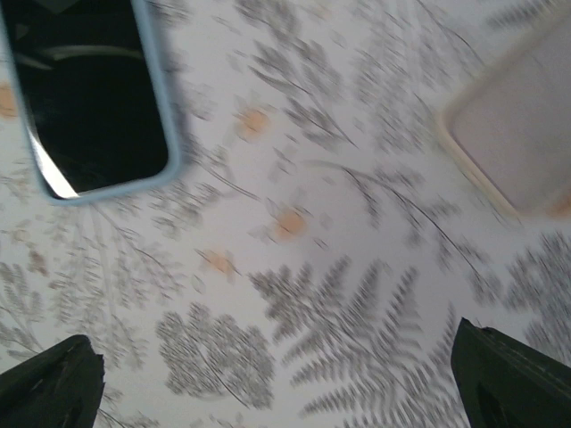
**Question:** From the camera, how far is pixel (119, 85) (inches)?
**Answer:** 7.8 inches

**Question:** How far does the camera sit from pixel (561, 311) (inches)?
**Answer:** 8.3 inches

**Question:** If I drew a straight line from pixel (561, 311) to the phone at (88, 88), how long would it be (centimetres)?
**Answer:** 28.2 centimetres

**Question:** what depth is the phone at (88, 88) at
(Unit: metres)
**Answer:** 0.199 metres

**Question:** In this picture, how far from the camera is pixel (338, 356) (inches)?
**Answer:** 8.3 inches

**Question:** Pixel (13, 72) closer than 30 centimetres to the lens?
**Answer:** Yes

